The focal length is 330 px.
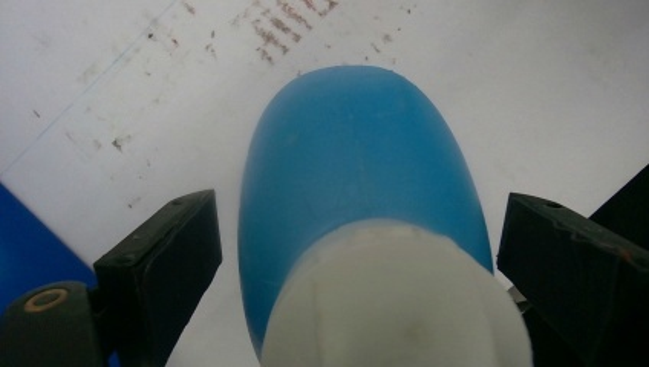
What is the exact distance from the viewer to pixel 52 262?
0.208 metres

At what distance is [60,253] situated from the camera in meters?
0.218

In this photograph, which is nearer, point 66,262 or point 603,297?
point 603,297

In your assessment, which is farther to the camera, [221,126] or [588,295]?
[221,126]

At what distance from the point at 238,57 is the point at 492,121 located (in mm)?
177

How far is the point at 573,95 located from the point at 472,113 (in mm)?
70

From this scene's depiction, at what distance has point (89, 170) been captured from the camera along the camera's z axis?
0.226 metres

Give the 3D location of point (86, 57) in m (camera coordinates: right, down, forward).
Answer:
(-0.160, -0.085, 0.221)

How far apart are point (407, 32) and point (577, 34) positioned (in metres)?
0.115

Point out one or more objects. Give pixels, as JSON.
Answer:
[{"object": "blue bottle", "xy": [360, 190]}]

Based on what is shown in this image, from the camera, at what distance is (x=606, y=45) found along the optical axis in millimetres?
223

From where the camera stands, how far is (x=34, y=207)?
227 millimetres

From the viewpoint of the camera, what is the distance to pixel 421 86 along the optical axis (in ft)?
0.735

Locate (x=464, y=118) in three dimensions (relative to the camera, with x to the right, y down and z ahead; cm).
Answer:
(9.5, -4.5, 22.6)

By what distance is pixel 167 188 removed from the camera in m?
0.227

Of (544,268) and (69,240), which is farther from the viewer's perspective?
(69,240)

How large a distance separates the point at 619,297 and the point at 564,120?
20.7cm

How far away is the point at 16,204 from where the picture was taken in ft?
0.724
